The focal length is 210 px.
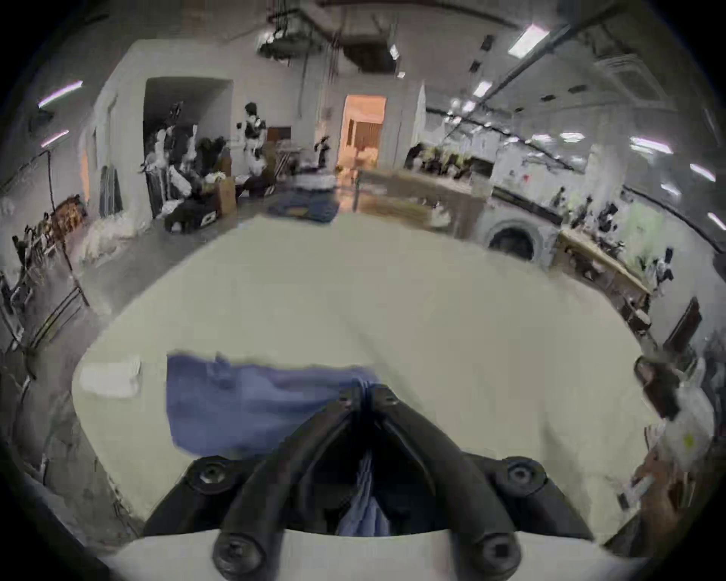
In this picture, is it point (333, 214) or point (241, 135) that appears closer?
point (333, 214)

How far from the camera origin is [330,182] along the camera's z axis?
3.41 metres

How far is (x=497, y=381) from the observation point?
1.080 ft

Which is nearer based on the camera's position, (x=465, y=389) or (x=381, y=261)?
(x=465, y=389)

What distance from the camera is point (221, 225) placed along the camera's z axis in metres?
2.09

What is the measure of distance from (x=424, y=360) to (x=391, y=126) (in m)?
6.26

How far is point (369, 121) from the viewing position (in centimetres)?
497.2

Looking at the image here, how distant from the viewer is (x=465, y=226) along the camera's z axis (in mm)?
1374

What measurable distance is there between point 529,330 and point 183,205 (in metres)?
2.84

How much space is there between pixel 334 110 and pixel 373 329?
6.64 m

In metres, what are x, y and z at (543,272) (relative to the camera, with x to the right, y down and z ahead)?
(0.863, -0.090, 0.792)

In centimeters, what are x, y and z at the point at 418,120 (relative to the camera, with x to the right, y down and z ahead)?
(157.8, -488.9, 477.6)

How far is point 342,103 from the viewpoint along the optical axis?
4464 mm

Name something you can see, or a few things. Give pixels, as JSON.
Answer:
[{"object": "shirt", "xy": [243, 405]}]

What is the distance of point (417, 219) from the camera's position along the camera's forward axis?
1.51 m

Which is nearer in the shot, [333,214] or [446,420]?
[446,420]

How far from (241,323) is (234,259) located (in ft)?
0.81

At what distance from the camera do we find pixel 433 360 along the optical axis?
35.7cm
